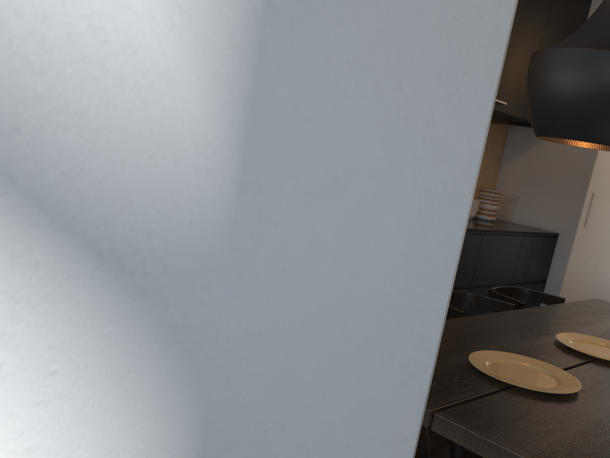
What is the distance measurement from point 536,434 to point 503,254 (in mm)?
3430

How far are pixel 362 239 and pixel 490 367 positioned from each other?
1.91 metres

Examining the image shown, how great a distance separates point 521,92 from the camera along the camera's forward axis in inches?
191

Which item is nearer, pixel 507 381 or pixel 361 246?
pixel 361 246

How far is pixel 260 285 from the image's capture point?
0.21 metres

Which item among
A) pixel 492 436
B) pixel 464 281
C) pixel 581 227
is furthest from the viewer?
pixel 581 227

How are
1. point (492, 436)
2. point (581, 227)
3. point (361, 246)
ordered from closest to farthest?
point (361, 246) < point (492, 436) < point (581, 227)

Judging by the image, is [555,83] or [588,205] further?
[588,205]

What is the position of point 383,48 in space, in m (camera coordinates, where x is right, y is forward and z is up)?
(0.03, 0.22, 0.06)

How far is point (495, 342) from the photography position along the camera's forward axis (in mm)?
2308

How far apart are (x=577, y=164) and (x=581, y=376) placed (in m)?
3.67

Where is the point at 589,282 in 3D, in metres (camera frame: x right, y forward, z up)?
(2.66, 5.77, -0.50)

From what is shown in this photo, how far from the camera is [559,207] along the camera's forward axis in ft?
17.7

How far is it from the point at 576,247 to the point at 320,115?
5.67 m

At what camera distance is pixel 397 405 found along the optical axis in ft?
0.92

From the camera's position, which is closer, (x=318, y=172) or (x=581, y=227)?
(x=318, y=172)

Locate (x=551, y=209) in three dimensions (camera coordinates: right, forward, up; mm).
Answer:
(2140, 5452, 171)

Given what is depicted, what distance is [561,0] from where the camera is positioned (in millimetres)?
4954

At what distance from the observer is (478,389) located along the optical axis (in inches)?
69.8

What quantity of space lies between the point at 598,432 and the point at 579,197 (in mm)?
4079

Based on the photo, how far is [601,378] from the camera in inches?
81.8

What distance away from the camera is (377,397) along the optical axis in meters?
0.27

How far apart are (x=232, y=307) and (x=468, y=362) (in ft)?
6.38
